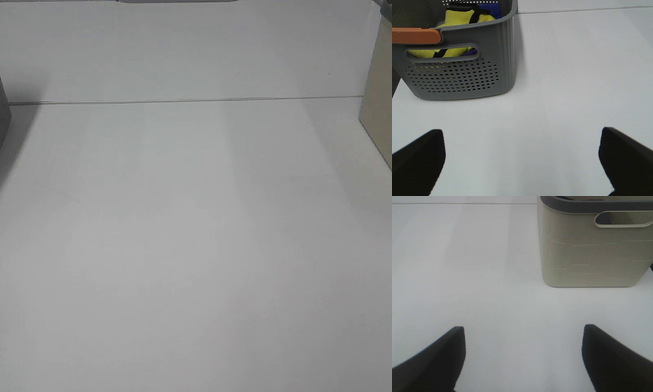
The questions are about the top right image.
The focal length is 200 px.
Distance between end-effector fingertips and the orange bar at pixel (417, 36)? The gap between the jaw tips and the orange bar at pixel (417, 36) is about 248 mm.
